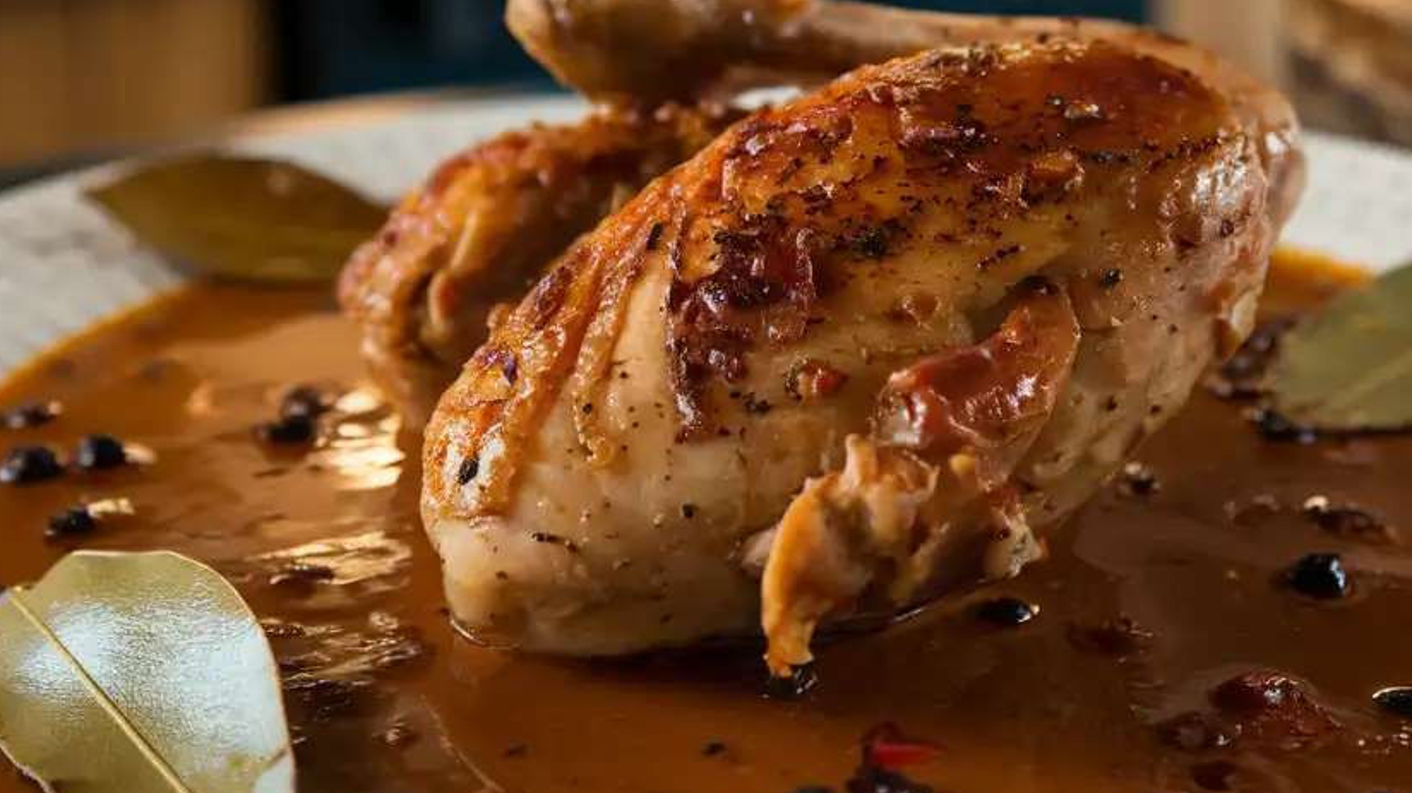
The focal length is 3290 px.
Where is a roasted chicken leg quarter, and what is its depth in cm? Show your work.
Position in the image: (857, 345)
Edges: (444, 569), (1286, 112)
Apparent size = sqrt((1286 - 444)^2 + (569 - 112)^2) = 958 px
Actual size ≈ 13.2 cm
Distance = focal length * actual size / apparent size = 3290 * 13.2 / 958 = 45.3 cm
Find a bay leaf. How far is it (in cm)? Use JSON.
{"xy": [153, 716], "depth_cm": 43.3}
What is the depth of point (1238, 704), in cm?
44.3
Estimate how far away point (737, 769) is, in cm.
43.2
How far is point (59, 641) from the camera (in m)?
0.44
